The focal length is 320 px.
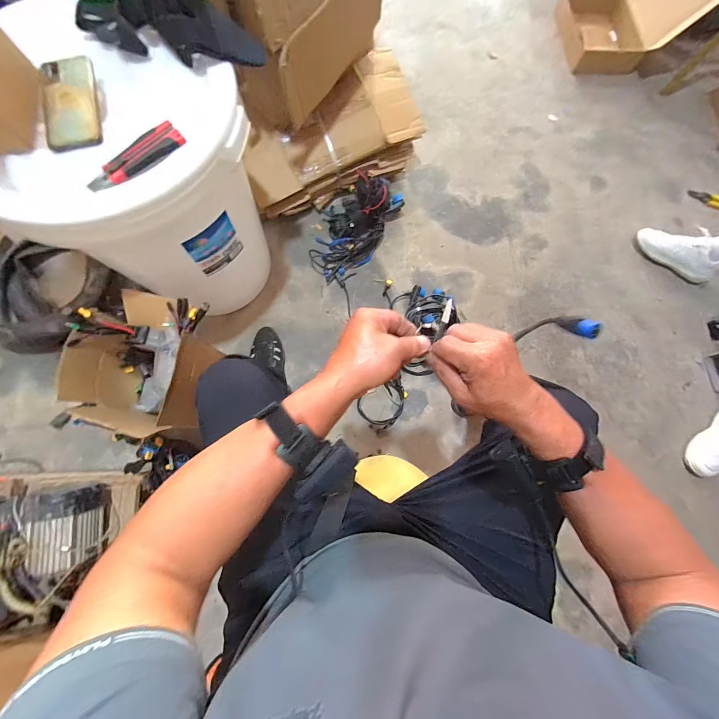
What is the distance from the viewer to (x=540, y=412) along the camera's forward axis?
0.319 m

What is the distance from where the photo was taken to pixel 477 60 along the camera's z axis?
1.231 meters

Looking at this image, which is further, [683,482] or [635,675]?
[683,482]

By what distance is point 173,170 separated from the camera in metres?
0.487

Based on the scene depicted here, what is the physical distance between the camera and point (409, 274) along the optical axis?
3.298 ft

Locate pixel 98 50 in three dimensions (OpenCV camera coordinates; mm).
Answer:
(-420, -499, 508)

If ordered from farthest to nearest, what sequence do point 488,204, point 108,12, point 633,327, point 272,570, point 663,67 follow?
1. point 663,67
2. point 488,204
3. point 633,327
4. point 108,12
5. point 272,570

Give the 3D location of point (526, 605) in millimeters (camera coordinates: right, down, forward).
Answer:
(215, 317, 409)

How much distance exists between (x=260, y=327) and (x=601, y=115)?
1.439 m

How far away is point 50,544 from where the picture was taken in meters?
0.638

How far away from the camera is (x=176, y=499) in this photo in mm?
255

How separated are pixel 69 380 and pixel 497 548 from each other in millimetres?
774

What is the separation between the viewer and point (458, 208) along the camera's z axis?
3.379 ft

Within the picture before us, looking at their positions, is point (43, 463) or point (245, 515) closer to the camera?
point (245, 515)

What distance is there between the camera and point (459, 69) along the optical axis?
1.182 meters

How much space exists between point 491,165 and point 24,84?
120.2 centimetres

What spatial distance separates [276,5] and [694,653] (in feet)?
3.295

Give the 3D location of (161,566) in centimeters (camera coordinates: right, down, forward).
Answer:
(-14.2, 14.8, 23.0)

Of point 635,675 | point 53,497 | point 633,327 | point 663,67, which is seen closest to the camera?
point 635,675

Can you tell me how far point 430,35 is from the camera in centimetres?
125.9

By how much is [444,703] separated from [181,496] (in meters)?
0.221

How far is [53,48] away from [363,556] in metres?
0.863

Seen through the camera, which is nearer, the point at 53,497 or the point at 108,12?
the point at 108,12
